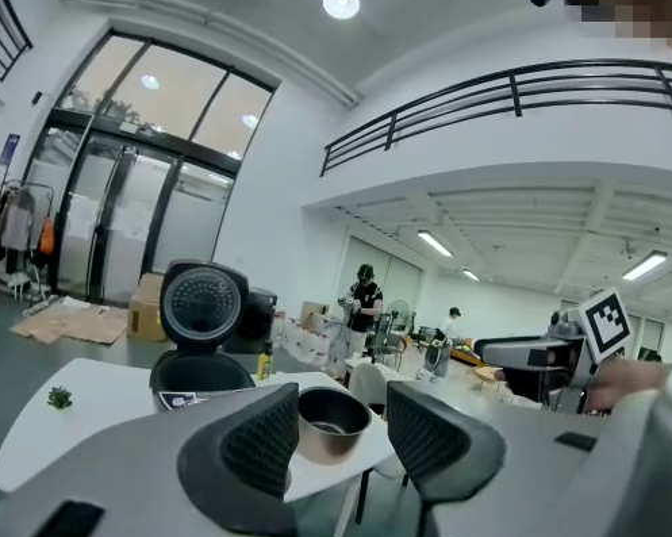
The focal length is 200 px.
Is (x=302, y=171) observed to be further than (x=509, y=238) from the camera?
Yes

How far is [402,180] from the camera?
1.895 metres

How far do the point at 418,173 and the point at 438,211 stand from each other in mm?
1059

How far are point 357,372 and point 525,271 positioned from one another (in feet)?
16.009

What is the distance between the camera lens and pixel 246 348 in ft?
8.016

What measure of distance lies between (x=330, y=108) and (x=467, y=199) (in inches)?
127.85

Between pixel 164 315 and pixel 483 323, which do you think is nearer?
pixel 164 315

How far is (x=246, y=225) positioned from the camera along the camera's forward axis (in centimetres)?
303.6

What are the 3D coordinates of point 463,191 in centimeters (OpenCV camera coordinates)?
(145.1, -90.8, 205.7)

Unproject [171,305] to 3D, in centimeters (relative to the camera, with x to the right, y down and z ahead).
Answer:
(-47.5, 9.8, 49.1)

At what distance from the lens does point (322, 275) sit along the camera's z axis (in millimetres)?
3924

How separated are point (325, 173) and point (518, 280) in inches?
213.67

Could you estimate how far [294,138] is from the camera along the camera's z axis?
3.287 m

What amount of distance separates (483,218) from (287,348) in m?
3.440

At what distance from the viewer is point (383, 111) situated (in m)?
2.718

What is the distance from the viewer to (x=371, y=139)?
262.6 centimetres

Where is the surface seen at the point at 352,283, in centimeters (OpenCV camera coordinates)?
(35.7, 32.6, 444.8)

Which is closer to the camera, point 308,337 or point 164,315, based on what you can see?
point 164,315

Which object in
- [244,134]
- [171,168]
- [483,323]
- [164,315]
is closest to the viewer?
[164,315]

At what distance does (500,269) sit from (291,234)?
16.148 feet

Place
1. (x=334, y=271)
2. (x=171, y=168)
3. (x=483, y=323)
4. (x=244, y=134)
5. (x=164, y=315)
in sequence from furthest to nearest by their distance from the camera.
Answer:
1. (x=483, y=323)
2. (x=334, y=271)
3. (x=244, y=134)
4. (x=171, y=168)
5. (x=164, y=315)

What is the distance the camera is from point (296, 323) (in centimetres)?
317.1

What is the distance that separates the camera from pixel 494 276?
15.651 ft
